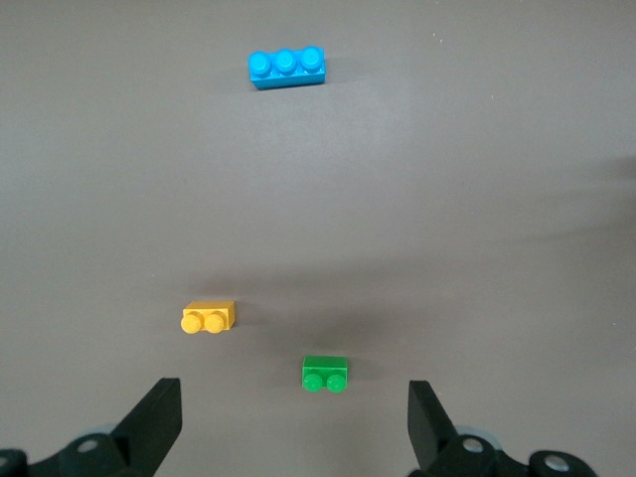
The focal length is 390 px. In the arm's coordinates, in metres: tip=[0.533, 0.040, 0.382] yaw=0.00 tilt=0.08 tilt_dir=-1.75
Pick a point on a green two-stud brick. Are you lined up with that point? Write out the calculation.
Green two-stud brick: pixel (323, 372)
Where the gripper would land: (317, 240)
Error right in the picture ≈ 0.005 m
Error up in the picture ≈ -0.178 m
Picture right, in the arm's axes = (cos(yaw), sin(yaw)) = (cos(0.00), sin(0.00)) = (1.000, 0.000)
Picture up, in the arm's axes = (-sin(yaw), cos(yaw)) = (0.000, 1.000)
Move = error right × picture right + error up × picture up = 0.005 × (1.000, 0.000) + (-0.178) × (0.000, 1.000) = (0.005, -0.178) m
Goal = tip + move = (0.533, 0.040) + (0.005, -0.178) = (0.538, -0.138) m
Length of the move = √(0.005² + (-0.178)²) = 0.178 m
Lined up (within 0.02 m)? 0.178 ≥ 0.02, so no
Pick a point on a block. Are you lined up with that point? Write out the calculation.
Block: pixel (283, 69)
Where the gripper would land: (317, 240)
Error right in the picture ≈ -0.036 m
Error up in the picture ≈ 0.220 m
Picture right, in the arm's axes = (cos(yaw), sin(yaw)) = (cos(0.00), sin(0.00)) = (1.000, 0.000)
Picture up, in the arm's axes = (-sin(yaw), cos(yaw)) = (0.000, 1.000)
Move = error right × picture right + error up × picture up = -0.036 × (1.000, 0.000) + 0.220 × (0.000, 1.000) = (-0.036, 0.220) m
Goal = tip + move = (0.533, 0.040) + (-0.036, 0.220) = (0.497, 0.260) m
Length of the move = √((-0.036)² + 0.220²) = 0.223 m
Lined up (within 0.02 m)? 0.223 ≥ 0.02, so no
